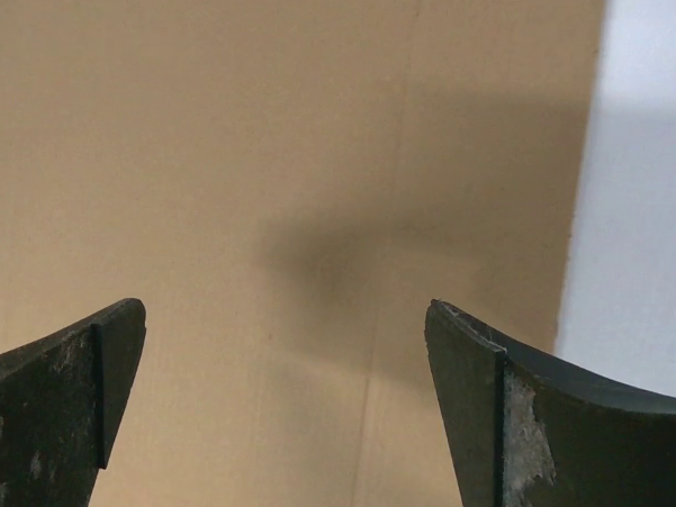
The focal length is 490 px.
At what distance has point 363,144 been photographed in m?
0.184

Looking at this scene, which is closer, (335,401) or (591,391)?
(591,391)

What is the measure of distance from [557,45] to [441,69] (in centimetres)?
3.8

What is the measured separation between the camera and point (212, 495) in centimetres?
20.2

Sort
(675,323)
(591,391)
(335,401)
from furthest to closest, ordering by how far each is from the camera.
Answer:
1. (335,401)
2. (675,323)
3. (591,391)

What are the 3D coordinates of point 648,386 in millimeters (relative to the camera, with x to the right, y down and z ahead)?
(100, 43, 165)

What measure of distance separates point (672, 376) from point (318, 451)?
124mm

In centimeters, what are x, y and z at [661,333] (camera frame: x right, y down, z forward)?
(10.4, 2.6, 16.4)

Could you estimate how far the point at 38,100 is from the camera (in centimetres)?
21.8

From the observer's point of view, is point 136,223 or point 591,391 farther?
point 136,223

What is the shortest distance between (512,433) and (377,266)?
0.322 ft

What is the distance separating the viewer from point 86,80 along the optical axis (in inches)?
8.33

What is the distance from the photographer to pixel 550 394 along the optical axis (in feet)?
0.259

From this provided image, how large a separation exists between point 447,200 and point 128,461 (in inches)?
6.94

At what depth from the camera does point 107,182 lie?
0.689 feet

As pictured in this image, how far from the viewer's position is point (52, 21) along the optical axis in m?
0.215

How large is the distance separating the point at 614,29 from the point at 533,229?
0.069 meters

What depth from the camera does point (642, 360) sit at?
165 mm

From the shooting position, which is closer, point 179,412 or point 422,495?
point 422,495

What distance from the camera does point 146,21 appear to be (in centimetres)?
20.4

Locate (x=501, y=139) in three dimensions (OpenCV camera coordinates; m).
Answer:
(0.056, -0.039, 0.173)

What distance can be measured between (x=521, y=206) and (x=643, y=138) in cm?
4.2

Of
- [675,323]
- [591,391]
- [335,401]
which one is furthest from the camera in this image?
[335,401]
